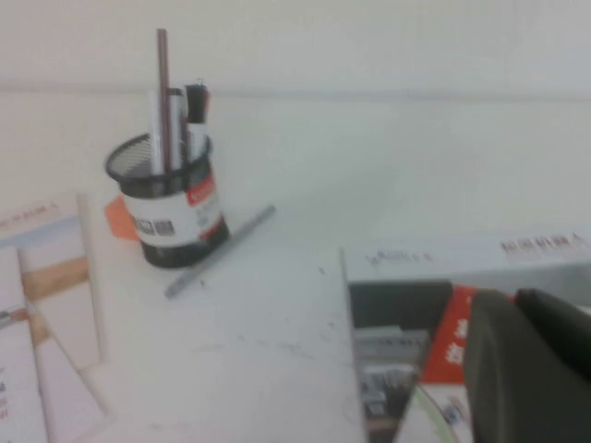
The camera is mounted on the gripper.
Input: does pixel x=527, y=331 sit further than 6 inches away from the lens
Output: no
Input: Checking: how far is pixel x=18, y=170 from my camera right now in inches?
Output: 29.0 inches
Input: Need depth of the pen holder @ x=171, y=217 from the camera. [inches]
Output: 19.0 inches
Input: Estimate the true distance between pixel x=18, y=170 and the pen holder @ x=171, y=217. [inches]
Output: 14.3 inches
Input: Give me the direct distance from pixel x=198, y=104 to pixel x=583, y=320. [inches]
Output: 16.5 inches
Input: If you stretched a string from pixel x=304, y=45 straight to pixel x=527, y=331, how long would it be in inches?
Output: 28.7 inches
